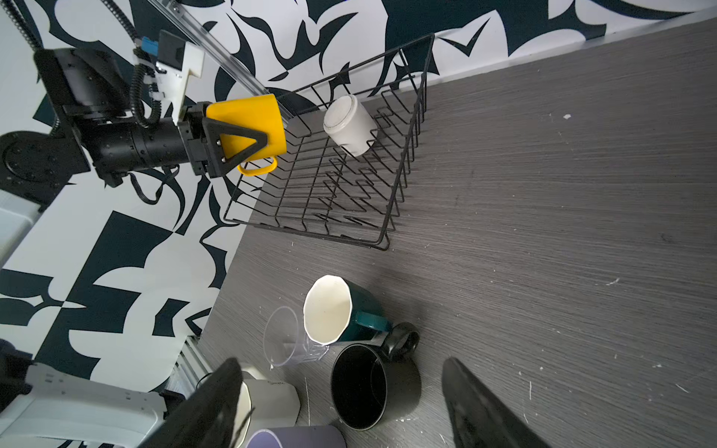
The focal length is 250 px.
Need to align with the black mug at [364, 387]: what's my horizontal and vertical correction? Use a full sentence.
In the wrist camera view, aligning the jaws with the black mug at [364, 387] takes a move of 0.025 meters right and 0.256 meters down.
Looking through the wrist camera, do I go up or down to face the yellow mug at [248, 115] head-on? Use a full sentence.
For pointing at the yellow mug at [248, 115], the required shift in the wrist image is up.
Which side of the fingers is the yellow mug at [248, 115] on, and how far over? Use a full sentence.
In the left-right direction, the yellow mug at [248, 115] is displaced from the claw by 0.133 meters left.
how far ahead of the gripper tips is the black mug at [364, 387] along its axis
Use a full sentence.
The axial distance from the jaws to the black mug at [364, 387] is 0.156 meters.
